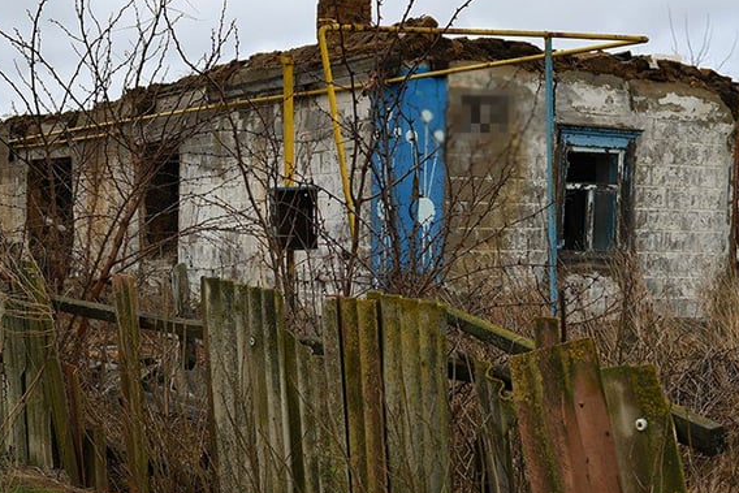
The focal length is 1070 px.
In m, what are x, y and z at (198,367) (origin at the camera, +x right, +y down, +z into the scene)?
(-0.84, 0.60, 5.28)

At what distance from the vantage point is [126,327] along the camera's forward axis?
16.8ft

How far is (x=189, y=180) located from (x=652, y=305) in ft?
20.5

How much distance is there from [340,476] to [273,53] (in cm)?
766

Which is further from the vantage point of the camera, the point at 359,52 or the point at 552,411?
the point at 359,52

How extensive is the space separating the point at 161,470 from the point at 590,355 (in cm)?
262

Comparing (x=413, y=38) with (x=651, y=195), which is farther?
(x=651, y=195)

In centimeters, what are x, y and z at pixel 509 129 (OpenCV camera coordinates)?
(134, -112, 1031)

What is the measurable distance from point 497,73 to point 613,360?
5.12 m

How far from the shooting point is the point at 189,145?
1265 centimetres

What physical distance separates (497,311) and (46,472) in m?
2.63

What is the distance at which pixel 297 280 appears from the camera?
16.7ft

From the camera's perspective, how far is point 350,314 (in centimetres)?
372

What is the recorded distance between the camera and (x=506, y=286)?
836cm

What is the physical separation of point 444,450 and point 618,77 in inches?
327

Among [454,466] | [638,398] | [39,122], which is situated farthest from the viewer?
[39,122]

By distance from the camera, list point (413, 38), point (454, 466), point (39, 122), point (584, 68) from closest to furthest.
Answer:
point (454, 466), point (39, 122), point (413, 38), point (584, 68)

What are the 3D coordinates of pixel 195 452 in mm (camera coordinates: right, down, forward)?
(-756, 896, 4676)

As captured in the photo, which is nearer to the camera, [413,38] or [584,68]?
[413,38]

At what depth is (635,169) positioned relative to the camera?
11.2 metres

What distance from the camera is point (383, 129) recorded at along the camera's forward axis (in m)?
4.82

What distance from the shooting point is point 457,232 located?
10105 millimetres

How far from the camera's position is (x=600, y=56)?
1085 centimetres
